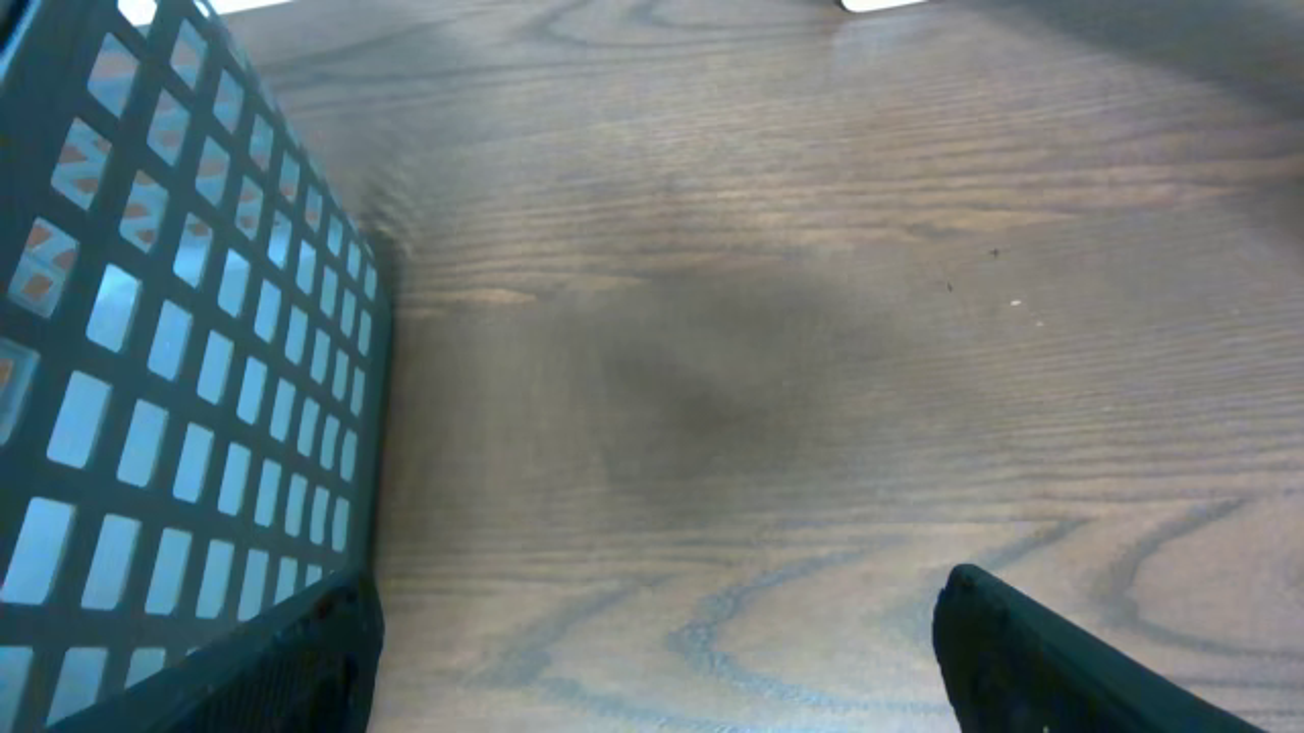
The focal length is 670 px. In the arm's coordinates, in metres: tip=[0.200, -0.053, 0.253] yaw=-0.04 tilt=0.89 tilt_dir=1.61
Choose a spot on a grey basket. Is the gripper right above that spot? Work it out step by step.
Grey basket: at (196, 298)
Spot straight below the gripper: (707, 650)
Gap right in the picture ≈ -0.176 m
Gap up in the picture ≈ 0.112 m
Picture right, in the arm's axes = (cos(yaw), sin(yaw)) = (cos(-0.04), sin(-0.04)) = (0.999, -0.040)
Picture up, in the arm's axes = (-sin(yaw), cos(yaw)) = (0.040, 0.999)
Move = gap right * picture right + gap up * picture up = -0.176 * (0.999, -0.040) + 0.112 * (0.040, 0.999) = (-0.171, 0.119) m
New position = tip + move = (0.200, -0.053) + (-0.171, 0.119) = (0.029, 0.066) m
Length of the move = sqrt((-0.171)^2 + 0.119^2) = 0.208 m
Lined up (within 0.02 m)? 0.208 >= 0.02, so no
